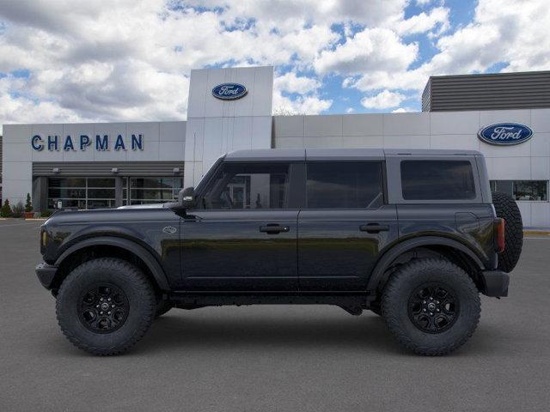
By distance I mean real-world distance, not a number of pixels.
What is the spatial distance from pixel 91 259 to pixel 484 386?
375 centimetres

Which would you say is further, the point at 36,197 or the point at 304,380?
the point at 36,197

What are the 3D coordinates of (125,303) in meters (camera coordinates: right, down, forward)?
(-1.42, 0.93, 4.63)

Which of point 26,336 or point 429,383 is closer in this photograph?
point 429,383

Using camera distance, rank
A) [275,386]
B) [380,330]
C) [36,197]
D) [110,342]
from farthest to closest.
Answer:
[36,197]
[380,330]
[110,342]
[275,386]

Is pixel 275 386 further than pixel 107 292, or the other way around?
pixel 107 292

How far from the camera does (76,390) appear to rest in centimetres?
374

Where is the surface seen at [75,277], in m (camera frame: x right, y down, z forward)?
(-1.88, 0.68, 4.61)

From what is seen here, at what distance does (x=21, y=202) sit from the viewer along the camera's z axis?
3309 cm

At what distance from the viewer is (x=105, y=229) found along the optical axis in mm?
4660

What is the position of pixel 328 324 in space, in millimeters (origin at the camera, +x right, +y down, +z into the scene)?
(651, 1432, 5922)

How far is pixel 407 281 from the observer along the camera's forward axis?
180 inches

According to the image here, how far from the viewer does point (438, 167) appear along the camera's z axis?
4840mm

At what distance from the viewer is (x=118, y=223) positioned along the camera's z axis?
4.69 metres

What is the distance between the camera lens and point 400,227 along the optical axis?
4.63 m

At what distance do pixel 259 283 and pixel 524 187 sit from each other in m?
24.5

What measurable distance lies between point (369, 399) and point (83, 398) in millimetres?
2092

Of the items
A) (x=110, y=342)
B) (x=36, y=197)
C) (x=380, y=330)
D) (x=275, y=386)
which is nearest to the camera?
(x=275, y=386)

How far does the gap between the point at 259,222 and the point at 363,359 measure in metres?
1.60

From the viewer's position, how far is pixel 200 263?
15.2 ft

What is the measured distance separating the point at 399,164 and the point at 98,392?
11.0 ft

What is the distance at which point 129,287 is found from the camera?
459 cm

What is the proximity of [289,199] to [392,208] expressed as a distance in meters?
1.00
